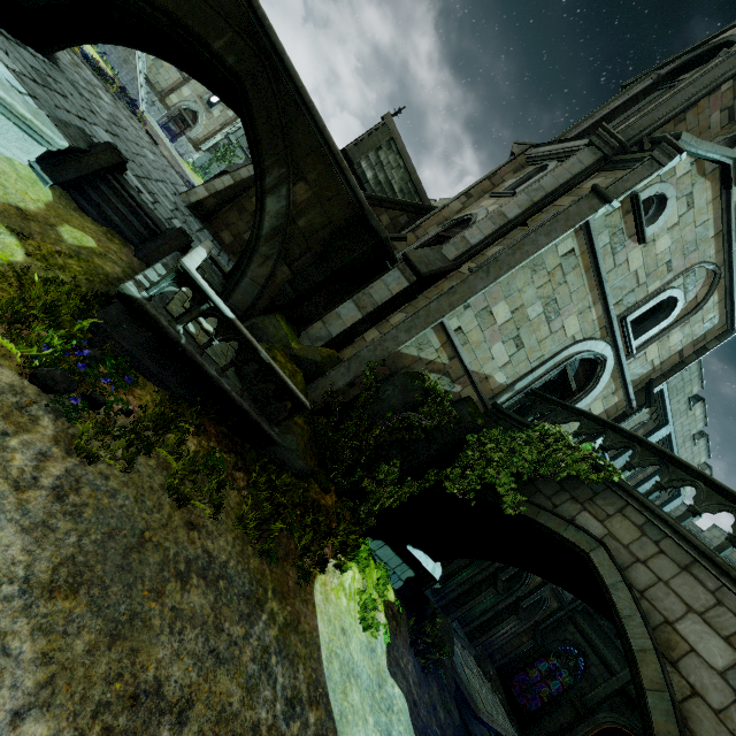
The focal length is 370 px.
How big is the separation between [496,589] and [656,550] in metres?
12.3

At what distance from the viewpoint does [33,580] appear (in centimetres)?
352

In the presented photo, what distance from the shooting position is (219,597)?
5188 millimetres

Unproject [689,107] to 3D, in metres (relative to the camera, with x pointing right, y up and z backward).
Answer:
(10.34, 8.38, -11.84)

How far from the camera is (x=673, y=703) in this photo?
5141 mm

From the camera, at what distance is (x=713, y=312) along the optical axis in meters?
12.5

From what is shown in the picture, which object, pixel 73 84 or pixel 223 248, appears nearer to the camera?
pixel 73 84

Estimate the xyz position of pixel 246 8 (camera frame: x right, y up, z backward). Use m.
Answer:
(-2.63, 7.79, -7.97)

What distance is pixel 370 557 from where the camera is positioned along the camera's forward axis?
10.7 meters

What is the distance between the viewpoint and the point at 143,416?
575cm

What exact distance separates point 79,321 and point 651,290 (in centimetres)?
1458

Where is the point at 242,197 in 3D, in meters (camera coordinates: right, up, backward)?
(-5.54, 7.52, -16.20)

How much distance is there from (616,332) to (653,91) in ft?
35.8

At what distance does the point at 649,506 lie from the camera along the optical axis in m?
7.02

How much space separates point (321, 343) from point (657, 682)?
31.0 ft

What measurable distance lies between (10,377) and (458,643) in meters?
19.9

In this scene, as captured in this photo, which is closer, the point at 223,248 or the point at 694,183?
the point at 694,183

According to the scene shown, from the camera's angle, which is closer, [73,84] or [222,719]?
[222,719]

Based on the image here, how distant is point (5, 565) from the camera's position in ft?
11.2

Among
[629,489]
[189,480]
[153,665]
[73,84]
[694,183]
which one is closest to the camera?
[153,665]

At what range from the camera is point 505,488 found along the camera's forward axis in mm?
8367

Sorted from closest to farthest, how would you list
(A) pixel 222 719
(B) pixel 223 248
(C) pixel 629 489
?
(A) pixel 222 719 → (C) pixel 629 489 → (B) pixel 223 248

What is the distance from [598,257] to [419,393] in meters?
6.16
